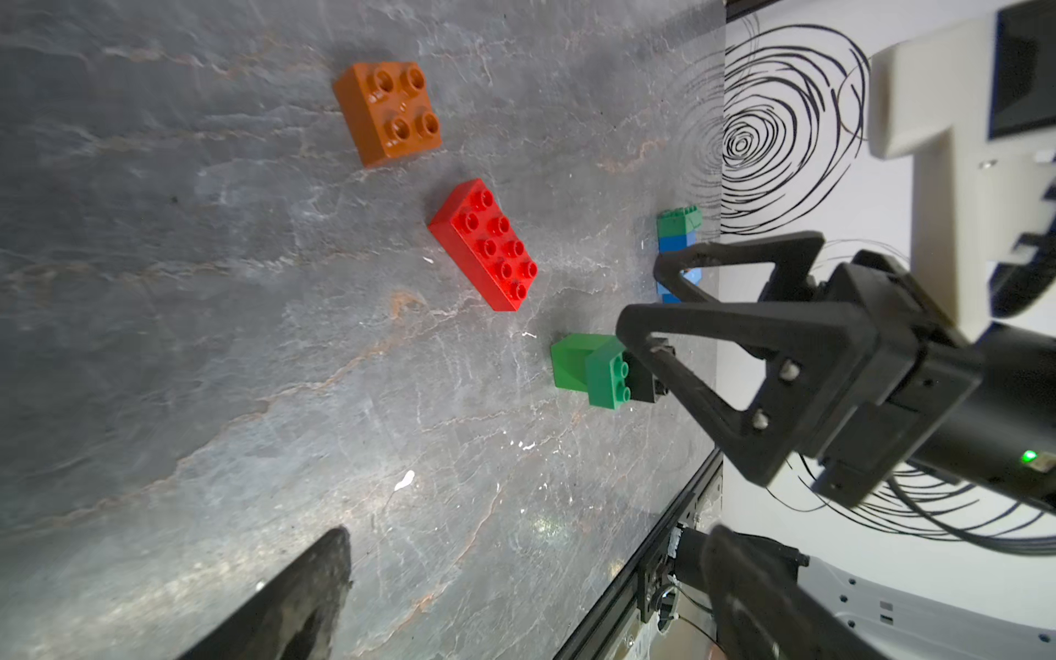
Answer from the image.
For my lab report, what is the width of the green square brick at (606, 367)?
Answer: 0.026m
